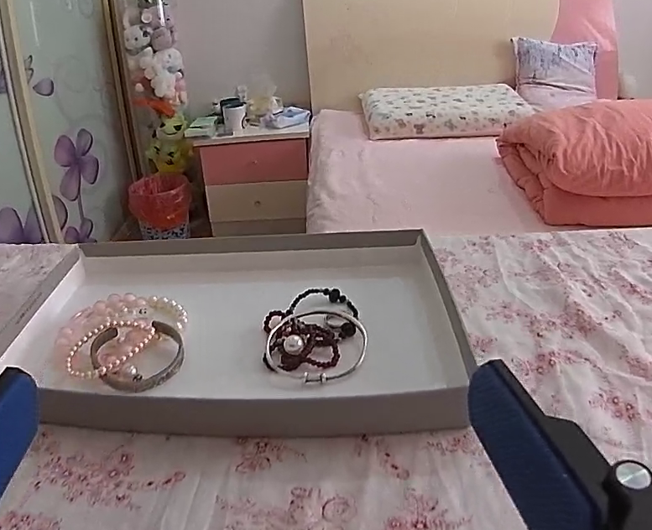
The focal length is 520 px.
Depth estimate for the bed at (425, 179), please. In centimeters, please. 148.1 cm
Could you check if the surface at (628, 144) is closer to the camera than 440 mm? No
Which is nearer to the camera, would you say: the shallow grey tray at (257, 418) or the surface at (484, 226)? The shallow grey tray at (257, 418)
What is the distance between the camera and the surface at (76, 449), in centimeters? 27.7 cm
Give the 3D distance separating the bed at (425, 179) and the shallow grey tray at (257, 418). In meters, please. 1.287 m
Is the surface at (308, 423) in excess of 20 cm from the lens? Yes
